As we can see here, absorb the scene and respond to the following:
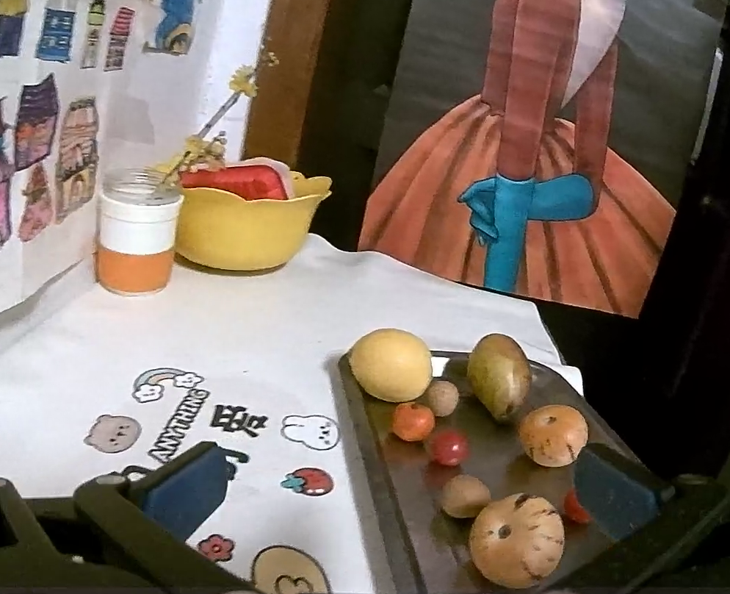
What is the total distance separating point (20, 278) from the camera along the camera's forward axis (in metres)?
0.355

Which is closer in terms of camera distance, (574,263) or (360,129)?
(360,129)

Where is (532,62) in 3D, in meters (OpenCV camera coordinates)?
(0.287, -0.415, 0.863)

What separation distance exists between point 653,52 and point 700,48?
0.114 meters

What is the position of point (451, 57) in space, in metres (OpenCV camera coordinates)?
(0.143, -0.413, 0.866)

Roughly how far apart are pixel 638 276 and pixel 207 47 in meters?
0.886

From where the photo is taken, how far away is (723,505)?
0.074 metres

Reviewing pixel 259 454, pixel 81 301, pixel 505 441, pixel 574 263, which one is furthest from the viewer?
pixel 574 263

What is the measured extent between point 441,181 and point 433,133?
0.088 meters

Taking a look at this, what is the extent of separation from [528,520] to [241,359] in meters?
0.268

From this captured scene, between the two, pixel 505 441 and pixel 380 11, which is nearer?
pixel 505 441

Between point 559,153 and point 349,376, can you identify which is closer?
point 349,376

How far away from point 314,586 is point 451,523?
9.4 cm

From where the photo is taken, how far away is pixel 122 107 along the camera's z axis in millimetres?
483

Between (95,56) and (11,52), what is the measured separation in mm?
132

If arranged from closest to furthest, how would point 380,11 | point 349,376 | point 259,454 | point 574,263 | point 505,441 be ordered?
point 259,454
point 505,441
point 349,376
point 380,11
point 574,263

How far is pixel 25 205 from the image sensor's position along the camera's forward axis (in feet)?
1.122

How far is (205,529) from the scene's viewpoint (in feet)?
0.843

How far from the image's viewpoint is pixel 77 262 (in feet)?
1.532

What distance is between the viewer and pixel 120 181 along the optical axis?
0.481 metres

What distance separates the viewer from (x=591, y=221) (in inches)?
37.85

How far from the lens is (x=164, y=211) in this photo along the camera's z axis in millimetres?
475

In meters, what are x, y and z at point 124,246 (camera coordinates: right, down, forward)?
(-0.224, -0.048, 0.471)
